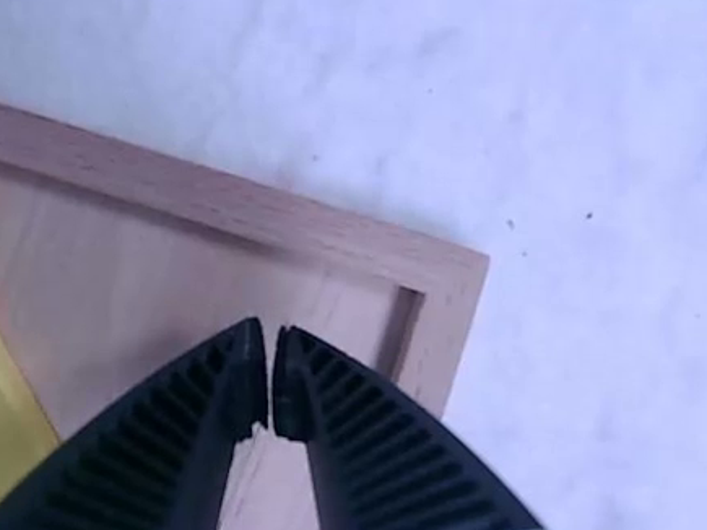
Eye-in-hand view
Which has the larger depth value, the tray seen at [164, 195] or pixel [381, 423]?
The tray seen at [164, 195] is more distant.

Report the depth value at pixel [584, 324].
Looks like 14.7 cm.

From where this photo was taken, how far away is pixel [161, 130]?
That's 13.6 cm.

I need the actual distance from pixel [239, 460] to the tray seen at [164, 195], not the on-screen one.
Looks like 5.3 cm.

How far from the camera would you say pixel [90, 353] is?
Approximately 13.7 cm.

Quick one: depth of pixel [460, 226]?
That's 14.3 cm.

